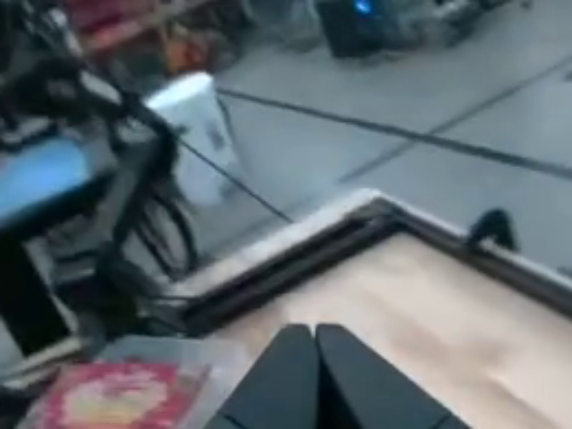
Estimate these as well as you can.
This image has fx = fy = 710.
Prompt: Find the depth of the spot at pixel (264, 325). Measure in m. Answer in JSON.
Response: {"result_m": 0.884}

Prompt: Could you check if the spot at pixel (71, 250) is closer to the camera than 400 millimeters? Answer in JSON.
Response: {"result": false}

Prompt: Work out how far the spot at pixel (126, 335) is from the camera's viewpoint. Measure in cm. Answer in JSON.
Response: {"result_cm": 86.8}

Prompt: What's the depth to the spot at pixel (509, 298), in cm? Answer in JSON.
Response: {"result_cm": 76.7}

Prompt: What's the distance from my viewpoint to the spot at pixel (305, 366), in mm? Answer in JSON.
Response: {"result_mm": 87}

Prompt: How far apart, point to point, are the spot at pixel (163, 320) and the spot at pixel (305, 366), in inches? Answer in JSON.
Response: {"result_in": 32.4}

